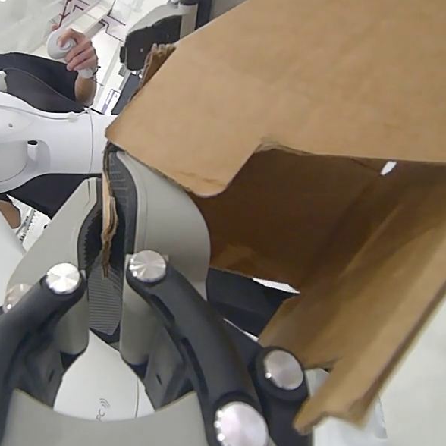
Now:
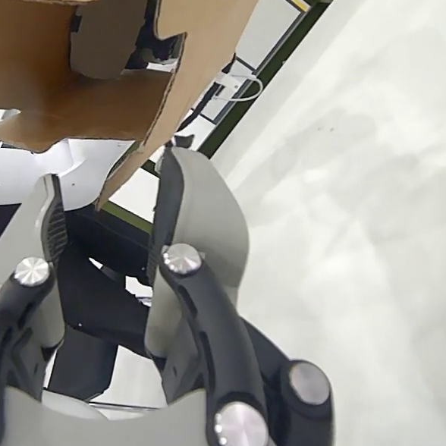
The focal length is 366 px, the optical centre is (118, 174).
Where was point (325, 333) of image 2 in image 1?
out of view
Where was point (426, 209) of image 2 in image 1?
out of view
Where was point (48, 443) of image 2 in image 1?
on the gripper
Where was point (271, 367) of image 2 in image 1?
on the gripper
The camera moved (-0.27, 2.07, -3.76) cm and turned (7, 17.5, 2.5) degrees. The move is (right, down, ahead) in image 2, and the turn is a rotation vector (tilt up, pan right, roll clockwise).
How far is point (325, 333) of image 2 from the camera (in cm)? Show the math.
In image 1: out of view, so can't triangulate
Estimated depth: about 35.8 cm
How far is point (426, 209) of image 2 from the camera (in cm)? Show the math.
In image 1: out of view, so can't triangulate
Estimated depth: about 31.7 cm
